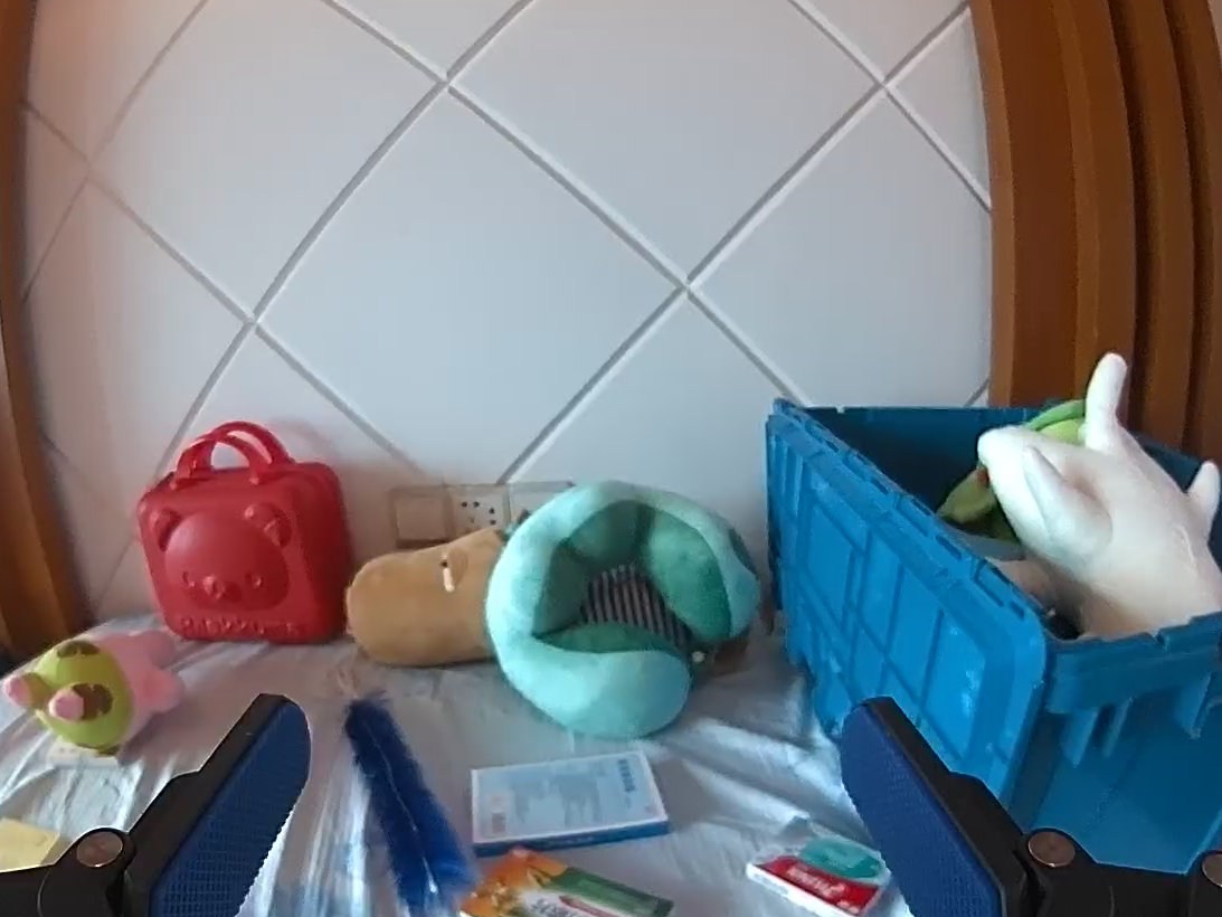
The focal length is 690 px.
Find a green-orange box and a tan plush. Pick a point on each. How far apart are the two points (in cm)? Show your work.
Green-orange box: pixel (569, 916), depth ≈ 45.1 cm
Tan plush: pixel (424, 597), depth ≈ 79.5 cm
Difference in the image plane ≈ 26.3 cm
Depth difference = 79.5 - 45.1 = 34.4 cm
Total distance = √(difference in the image plane² + depth difference²) = √(26.3² + 34.4²) = 43.3 cm
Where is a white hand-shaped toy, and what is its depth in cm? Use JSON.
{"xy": [1117, 513], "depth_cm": 34.4}
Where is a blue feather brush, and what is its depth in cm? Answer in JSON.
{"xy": [407, 804], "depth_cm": 58.3}
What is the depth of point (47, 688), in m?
0.56
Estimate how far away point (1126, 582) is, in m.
0.32
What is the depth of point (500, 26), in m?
0.76
